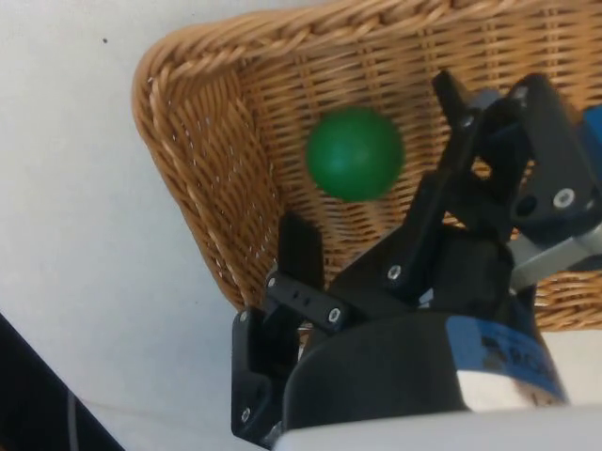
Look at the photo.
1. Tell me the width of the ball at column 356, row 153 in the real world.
Approximately 4.5 cm.
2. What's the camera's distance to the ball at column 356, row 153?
24.9 cm from the camera.
